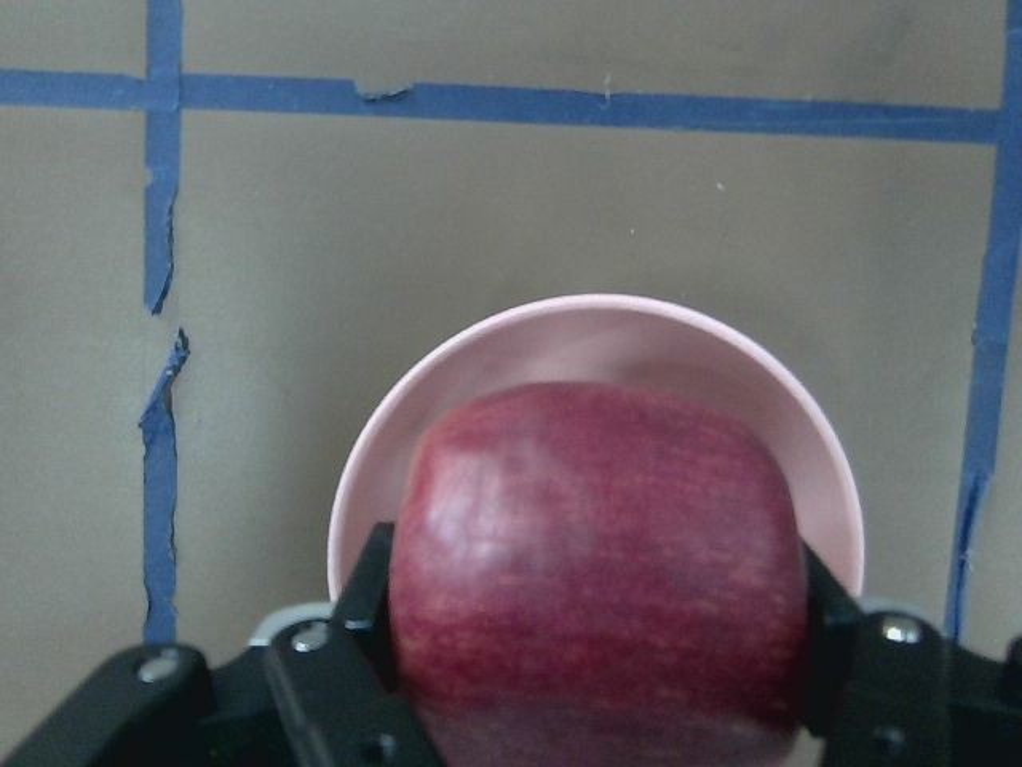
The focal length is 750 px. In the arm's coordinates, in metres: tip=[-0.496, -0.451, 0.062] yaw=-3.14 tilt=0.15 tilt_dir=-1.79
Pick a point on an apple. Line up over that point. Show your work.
Apple: at (594, 552)
Spot straight below the gripper: (577, 562)
Offset right in the image ≈ -0.001 m
Offset up in the image ≈ 0.015 m
Image right, in the arm's axes = (cos(yaw), sin(yaw)) = (cos(-3.14), sin(-3.14)) = (-1.000, -0.002)
Image up, in the arm's axes = (-sin(yaw), cos(yaw)) = (0.002, -1.000)
Move = offset right × image right + offset up × image up = -0.001 × (-1.000, -0.002) + 0.015 × (0.002, -1.000) = (0.001, -0.015) m
Target = tip + move = (-0.496, -0.451) + (0.001, -0.015) = (-0.495, -0.466) m
Length of the move = √(0.001² + (-0.015)²) = 0.015 m
Lined up before moving (within 0.02 m)? 0.015 < 0.02, so yes
